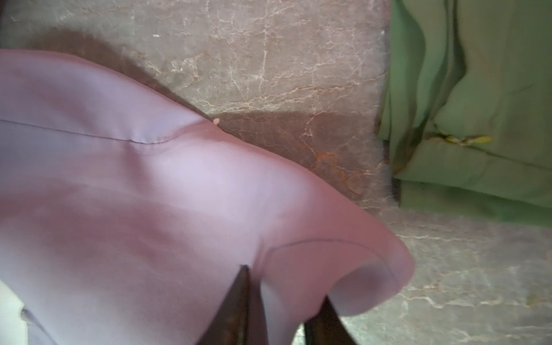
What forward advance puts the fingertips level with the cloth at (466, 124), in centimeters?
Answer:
5.0 cm.
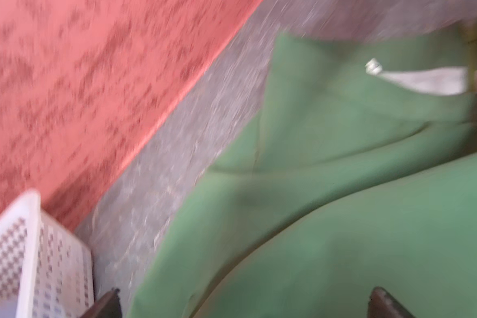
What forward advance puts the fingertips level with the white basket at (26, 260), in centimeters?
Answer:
12.4 cm.
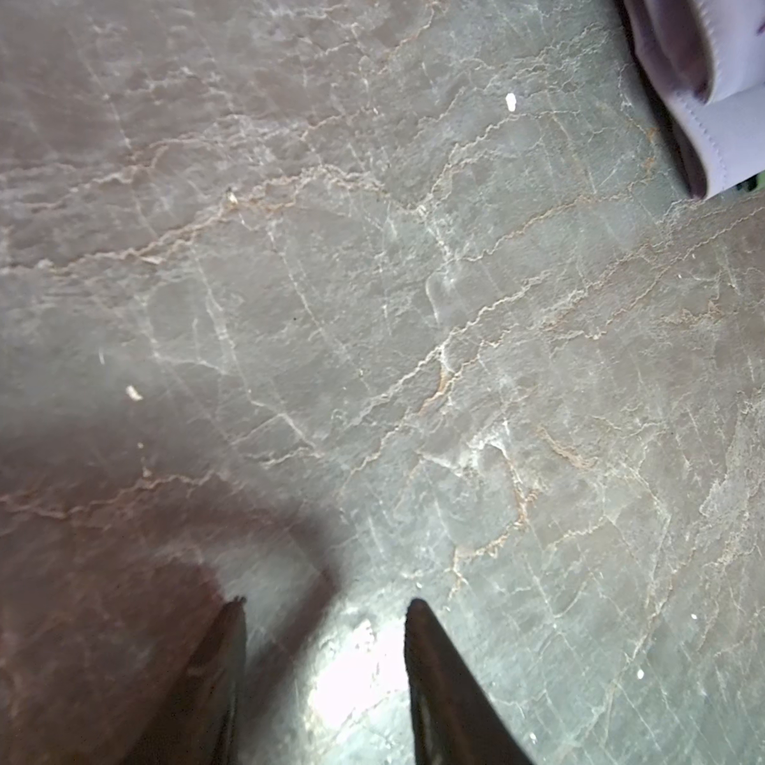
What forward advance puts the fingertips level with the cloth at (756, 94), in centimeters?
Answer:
17.6 cm.
